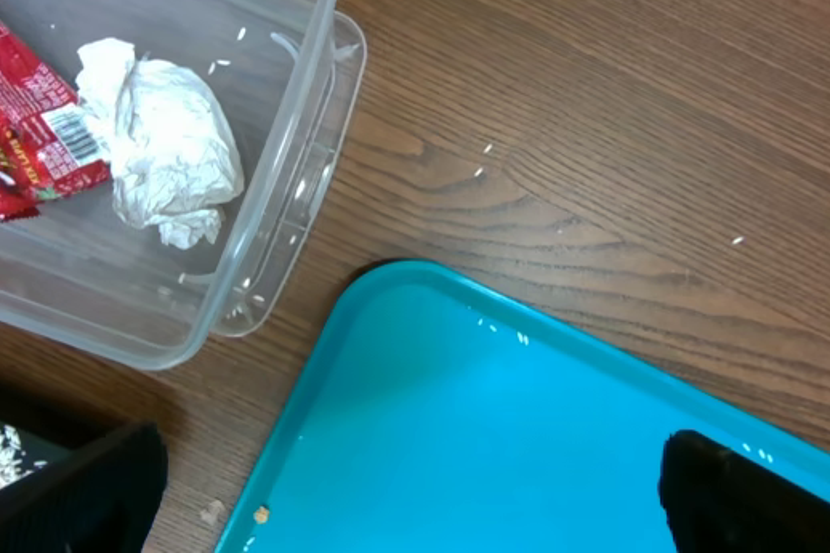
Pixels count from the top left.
Prompt: Shift the hand to face the red wrapper at (26, 145): how much over and up or down?
Response: 6.9 in to the left, 0.7 in up

Prompt: How far does the TCP still need to travel forward to reach the level of the red wrapper at (26, 145)?
Response: Approximately 6.4 in

